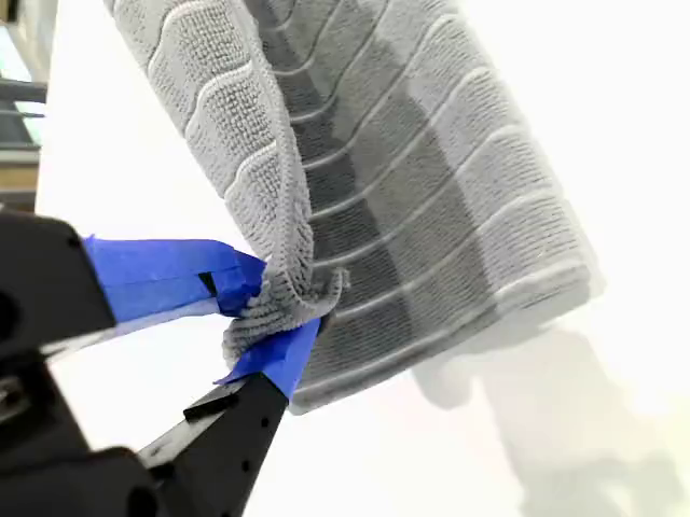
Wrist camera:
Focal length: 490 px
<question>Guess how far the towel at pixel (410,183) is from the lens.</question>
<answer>177 mm</answer>
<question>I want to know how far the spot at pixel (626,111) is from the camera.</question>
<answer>154 mm</answer>
